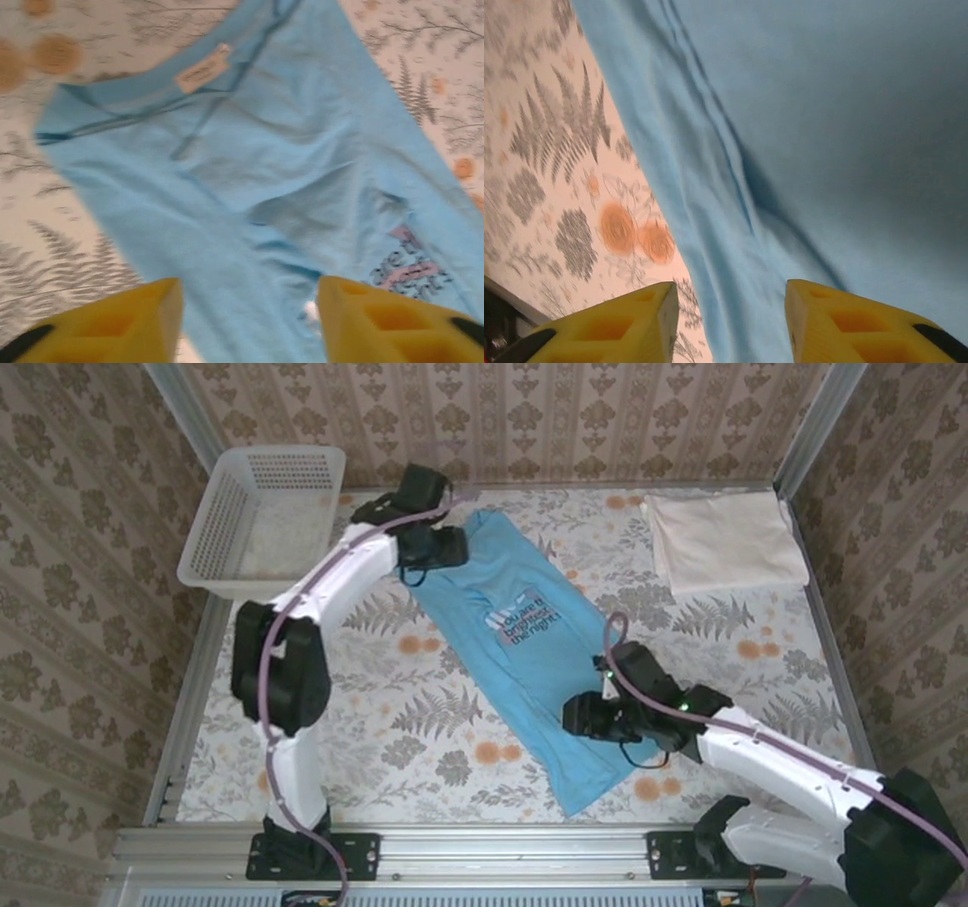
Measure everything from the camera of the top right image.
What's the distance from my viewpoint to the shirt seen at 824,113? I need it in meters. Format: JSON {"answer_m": 0.137}
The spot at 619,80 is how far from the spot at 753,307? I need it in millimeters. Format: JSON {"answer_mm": 169}
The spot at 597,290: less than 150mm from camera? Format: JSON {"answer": false}
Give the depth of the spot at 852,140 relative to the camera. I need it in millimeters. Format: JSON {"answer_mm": 132}
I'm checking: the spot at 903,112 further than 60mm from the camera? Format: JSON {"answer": true}
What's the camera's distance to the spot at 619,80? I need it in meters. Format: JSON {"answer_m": 0.199}
